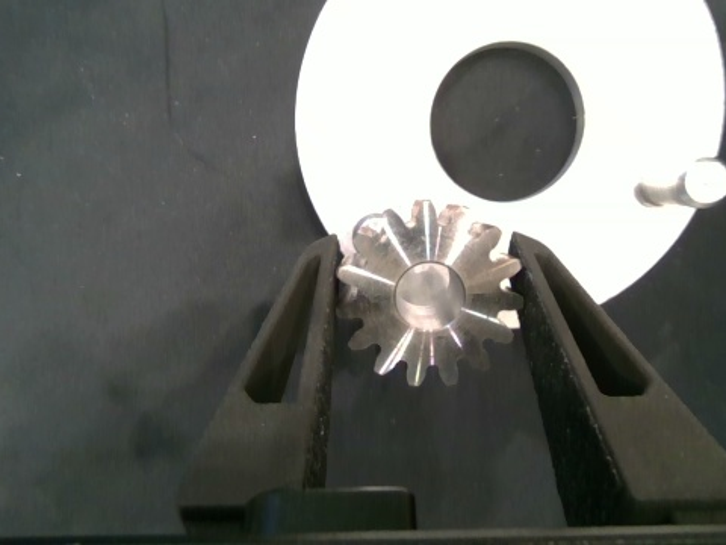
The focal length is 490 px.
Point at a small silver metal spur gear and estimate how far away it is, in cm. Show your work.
Pixel: (427, 297)
Opposite edges: (425, 200), (432, 365)
Size in pixels = sqrt((432 - 425)^2 + (365 - 200)^2) = 165 px
Physical size ≈ 3.6 cm
Distance = focal length * physical size / size in pixels = 490 * 3.6 / 165 = 10.7 cm
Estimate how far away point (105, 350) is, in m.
0.18
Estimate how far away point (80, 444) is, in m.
0.19
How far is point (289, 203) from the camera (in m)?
0.17
